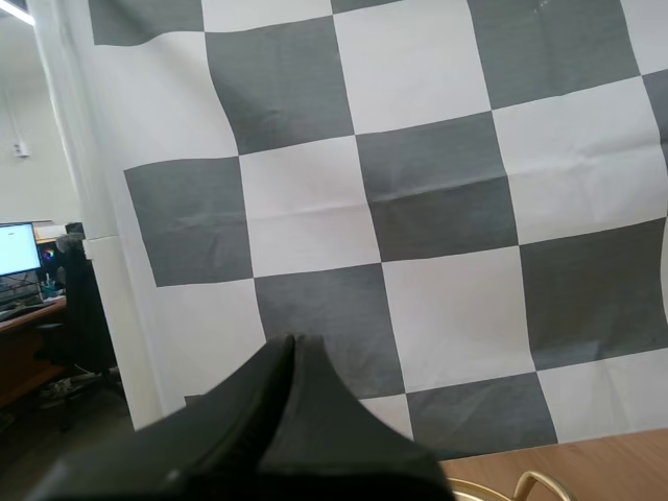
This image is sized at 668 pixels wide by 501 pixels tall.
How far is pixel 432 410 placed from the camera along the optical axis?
18.40 inches

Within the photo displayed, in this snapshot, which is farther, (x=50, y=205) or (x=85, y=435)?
(x=50, y=205)

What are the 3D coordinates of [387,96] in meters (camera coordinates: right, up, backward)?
(0.054, 0.178, -0.471)

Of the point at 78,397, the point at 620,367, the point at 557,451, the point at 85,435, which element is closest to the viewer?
the point at 557,451

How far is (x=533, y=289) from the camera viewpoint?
0.46 m

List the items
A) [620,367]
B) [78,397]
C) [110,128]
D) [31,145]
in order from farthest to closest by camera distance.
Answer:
1. [31,145]
2. [78,397]
3. [110,128]
4. [620,367]

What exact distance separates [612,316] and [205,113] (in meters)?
0.54

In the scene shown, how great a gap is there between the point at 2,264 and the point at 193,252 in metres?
3.56

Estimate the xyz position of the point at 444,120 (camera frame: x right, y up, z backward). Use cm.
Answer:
(11.7, 14.7, -46.2)

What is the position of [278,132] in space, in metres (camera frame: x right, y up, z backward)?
(-0.076, 0.141, -0.484)

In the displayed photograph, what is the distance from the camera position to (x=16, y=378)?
2880 millimetres

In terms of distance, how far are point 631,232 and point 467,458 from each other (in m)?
0.31

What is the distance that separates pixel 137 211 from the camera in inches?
20.19

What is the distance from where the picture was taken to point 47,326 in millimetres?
2545

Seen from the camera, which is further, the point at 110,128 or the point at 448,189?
the point at 110,128

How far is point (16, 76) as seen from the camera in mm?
3752

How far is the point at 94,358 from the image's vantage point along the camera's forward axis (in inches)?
102.47

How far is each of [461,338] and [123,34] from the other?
55.9 cm

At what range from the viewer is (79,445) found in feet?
7.69

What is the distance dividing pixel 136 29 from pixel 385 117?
1.090 ft

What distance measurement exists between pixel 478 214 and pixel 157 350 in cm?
44.9

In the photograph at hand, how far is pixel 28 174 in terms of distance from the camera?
3872mm

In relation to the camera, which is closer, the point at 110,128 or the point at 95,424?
the point at 110,128
